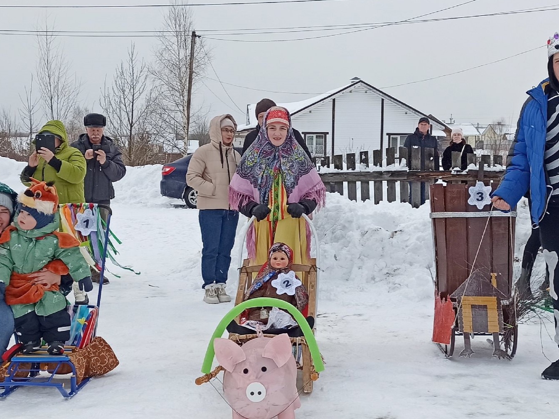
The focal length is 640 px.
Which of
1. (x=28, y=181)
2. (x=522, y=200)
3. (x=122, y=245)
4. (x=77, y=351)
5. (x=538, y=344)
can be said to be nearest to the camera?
(x=77, y=351)

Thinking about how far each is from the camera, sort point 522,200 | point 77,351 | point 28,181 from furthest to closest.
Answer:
point 522,200, point 28,181, point 77,351

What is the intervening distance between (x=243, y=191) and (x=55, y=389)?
2.05m

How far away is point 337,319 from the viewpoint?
603 cm

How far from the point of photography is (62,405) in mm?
3737

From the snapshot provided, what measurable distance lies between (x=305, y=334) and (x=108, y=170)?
15.4ft

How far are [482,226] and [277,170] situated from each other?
5.35ft

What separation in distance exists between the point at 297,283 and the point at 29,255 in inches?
68.9

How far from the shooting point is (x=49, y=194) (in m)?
4.23

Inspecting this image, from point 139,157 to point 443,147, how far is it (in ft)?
58.6

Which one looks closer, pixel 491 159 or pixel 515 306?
pixel 515 306

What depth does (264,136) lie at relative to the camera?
5150mm

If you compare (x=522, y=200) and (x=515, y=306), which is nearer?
(x=515, y=306)

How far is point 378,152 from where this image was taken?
1007cm

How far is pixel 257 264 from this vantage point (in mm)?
4840

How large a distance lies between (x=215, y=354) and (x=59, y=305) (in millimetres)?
1402

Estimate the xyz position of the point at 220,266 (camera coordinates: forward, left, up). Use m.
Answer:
(7.11, 0.66, -0.64)

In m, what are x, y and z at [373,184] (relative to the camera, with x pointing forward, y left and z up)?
(9.65, -1.42, 0.37)

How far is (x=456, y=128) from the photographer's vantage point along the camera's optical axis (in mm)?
9480

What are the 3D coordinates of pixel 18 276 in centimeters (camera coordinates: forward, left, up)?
(413, 169, -43)

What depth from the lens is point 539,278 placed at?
666 centimetres

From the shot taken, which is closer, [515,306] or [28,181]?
[515,306]

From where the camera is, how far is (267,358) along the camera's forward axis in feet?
10.7
